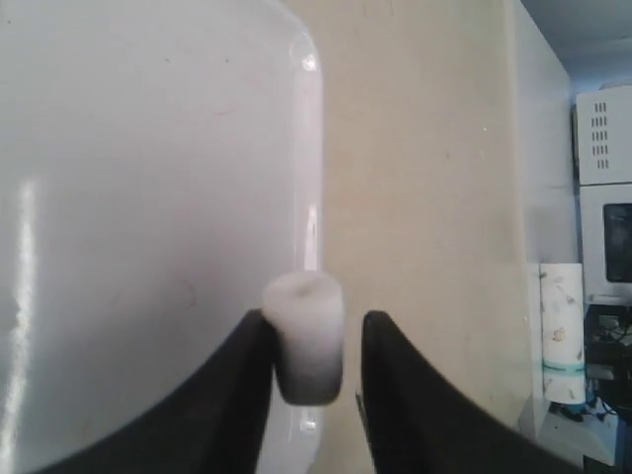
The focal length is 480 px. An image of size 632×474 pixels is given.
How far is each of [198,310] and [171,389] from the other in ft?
0.111

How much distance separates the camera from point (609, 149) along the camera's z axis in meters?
1.367

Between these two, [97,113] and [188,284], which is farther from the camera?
[188,284]

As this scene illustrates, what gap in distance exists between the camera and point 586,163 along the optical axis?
1397 mm

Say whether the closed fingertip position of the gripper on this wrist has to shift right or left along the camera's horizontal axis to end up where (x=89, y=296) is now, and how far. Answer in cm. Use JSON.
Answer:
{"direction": "left", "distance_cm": 8.3}

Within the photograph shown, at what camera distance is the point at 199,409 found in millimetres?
74

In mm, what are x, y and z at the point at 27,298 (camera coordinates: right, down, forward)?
(-93, 27, 159)

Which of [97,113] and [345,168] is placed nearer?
[97,113]

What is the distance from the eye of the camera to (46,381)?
6.39 inches

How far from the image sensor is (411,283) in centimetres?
42.0

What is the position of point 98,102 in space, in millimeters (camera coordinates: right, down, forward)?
(-82, -43, 186)

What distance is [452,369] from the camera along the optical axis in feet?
1.626

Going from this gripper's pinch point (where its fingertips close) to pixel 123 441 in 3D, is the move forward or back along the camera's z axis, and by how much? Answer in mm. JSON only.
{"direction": "back", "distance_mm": 55}

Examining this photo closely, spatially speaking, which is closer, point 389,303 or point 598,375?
point 389,303

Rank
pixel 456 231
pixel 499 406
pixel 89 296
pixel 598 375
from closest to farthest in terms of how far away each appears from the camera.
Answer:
pixel 89 296 < pixel 456 231 < pixel 499 406 < pixel 598 375

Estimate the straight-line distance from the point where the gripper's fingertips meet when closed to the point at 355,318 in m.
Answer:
0.218

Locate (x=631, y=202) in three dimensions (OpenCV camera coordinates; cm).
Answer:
(86.7, -3.3, 134.4)

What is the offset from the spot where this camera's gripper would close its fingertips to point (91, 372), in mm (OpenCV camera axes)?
(-81, 24, 55)

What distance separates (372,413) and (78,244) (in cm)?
12.4

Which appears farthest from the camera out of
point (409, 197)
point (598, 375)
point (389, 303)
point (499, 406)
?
point (598, 375)

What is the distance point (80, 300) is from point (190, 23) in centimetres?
13.4

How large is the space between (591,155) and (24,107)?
151.6 cm

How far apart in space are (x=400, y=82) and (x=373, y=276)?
0.182 metres

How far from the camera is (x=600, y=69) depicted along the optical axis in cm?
154.3

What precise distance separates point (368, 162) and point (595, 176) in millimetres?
1266

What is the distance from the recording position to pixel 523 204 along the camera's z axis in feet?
2.711

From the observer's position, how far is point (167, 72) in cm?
21.5
